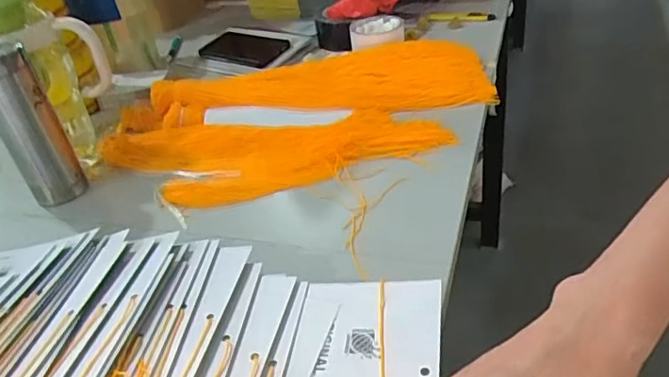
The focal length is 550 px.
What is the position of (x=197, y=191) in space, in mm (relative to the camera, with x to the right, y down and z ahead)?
(-156, 4, 627)

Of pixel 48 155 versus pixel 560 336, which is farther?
pixel 48 155

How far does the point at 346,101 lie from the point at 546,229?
1181 millimetres

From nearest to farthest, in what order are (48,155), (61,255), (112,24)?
1. (61,255)
2. (48,155)
3. (112,24)

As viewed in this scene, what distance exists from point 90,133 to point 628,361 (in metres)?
0.693

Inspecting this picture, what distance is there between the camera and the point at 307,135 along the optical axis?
2.231 ft

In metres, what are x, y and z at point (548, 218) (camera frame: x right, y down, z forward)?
(0.665, 0.092, 1.712)

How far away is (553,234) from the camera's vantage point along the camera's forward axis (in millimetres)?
1694

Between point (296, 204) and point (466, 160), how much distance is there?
202 millimetres

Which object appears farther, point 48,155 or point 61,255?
point 48,155

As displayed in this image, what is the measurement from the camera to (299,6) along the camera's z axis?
3.443 feet

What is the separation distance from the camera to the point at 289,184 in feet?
2.058

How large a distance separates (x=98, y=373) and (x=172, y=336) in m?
0.054

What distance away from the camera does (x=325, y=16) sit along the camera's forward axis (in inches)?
35.15

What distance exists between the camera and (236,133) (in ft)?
2.305

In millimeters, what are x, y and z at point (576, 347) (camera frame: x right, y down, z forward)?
(118, 77, 268)

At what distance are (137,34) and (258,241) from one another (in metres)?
0.558

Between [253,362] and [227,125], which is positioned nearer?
[253,362]

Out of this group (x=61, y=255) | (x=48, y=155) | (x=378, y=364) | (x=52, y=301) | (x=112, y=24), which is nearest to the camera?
(x=378, y=364)

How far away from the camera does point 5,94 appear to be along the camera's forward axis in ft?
1.912

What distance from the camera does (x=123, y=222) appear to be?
0.606 metres

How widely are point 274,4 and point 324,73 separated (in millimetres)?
372

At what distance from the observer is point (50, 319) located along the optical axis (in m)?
0.410
